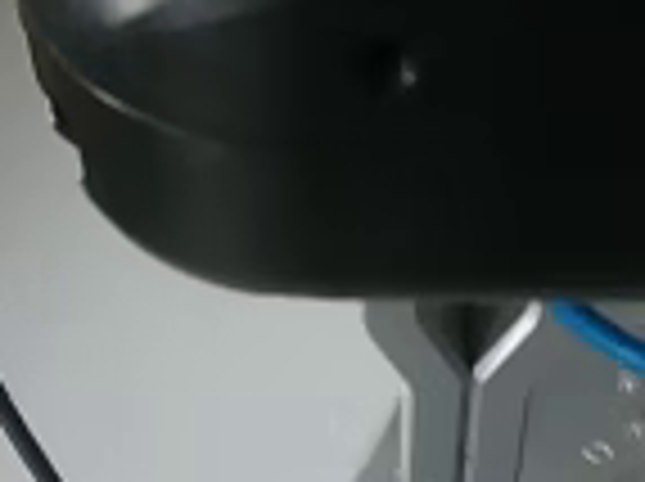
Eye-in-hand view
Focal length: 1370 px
[request] The surface at x=245, y=344 from the surface at x=529, y=452, distance? In metres, please.
[reply] 1.07 metres
[request] Camera distance of the surface at x=160, y=421? In metres, please.
[reply] 1.29 metres
[request] Let me know the depth of the surface at x=529, y=452. In metres, please.
[reply] 0.28 metres
[request] When you look at this picture and think about how far things are from the camera, which would you say is nearer, the surface at x=128, y=281 or the surface at x=557, y=461?
[reply] the surface at x=557, y=461
[request] What distance separates the surface at x=160, y=421 from the surface at x=232, y=479? In metres, please.
[reply] 0.12 metres
[request] So is the surface at x=115, y=439 further from the camera than 3 metres, would you say?
[reply] no
[request] Distance between the surface at x=557, y=461 and the surface at x=115, y=439 please
In metres, please.
[reply] 1.06 metres
[request] Where along the depth axis is the surface at x=232, y=479, counting from the camera? In metres, please.
[reply] 1.21 metres
